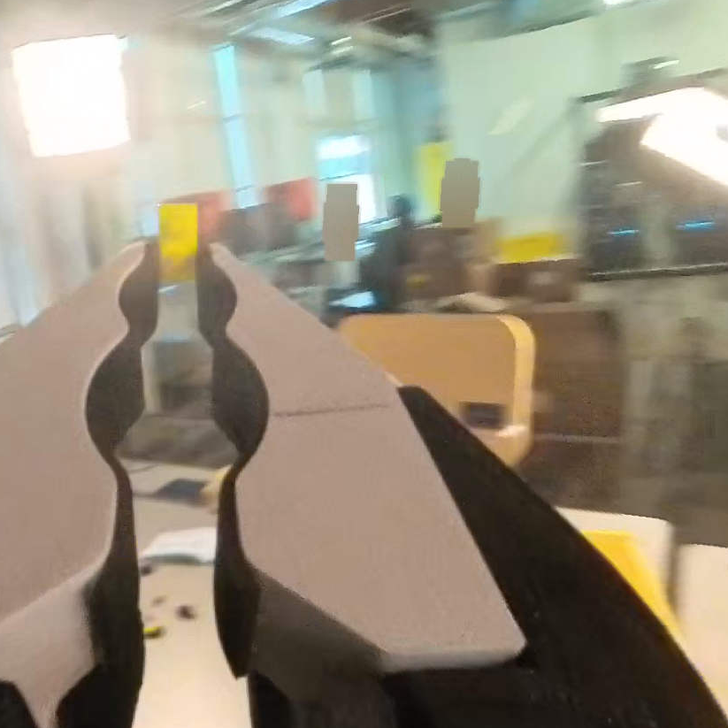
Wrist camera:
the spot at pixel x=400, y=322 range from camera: 127 centimetres
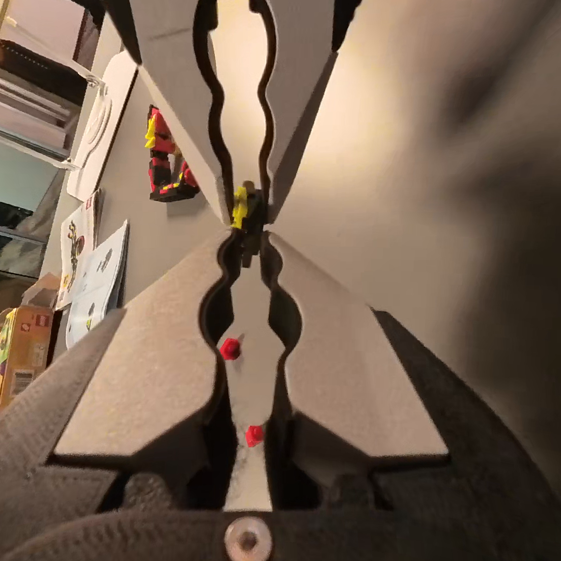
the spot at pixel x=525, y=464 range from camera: 7 centimetres
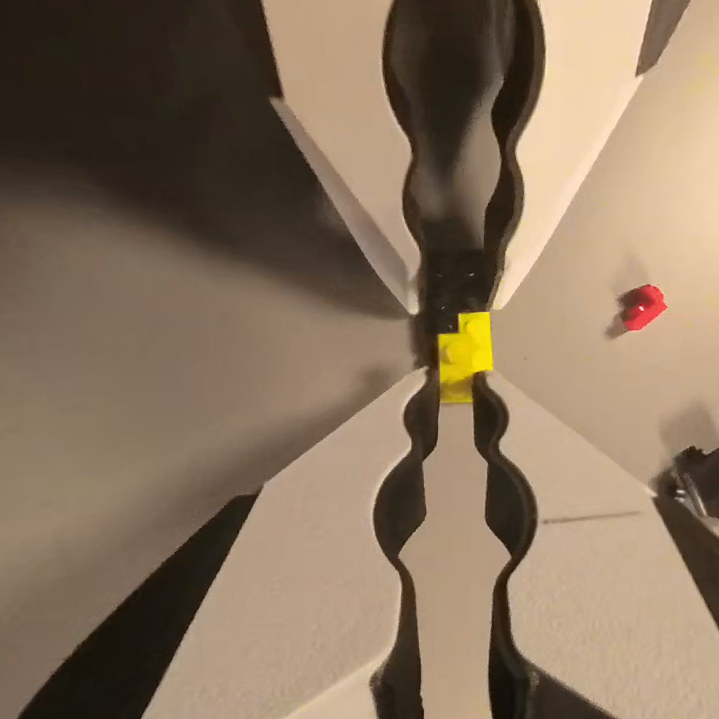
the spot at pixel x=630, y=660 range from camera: 6 centimetres
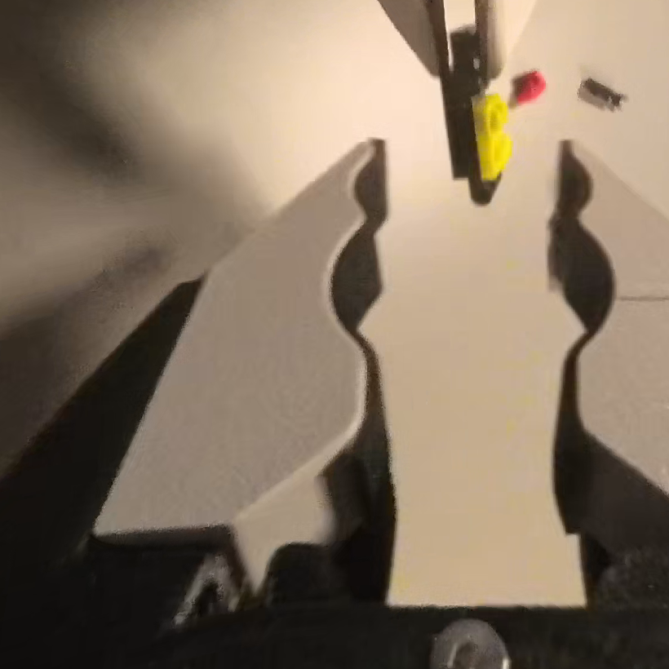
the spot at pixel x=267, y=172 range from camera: 17 centimetres
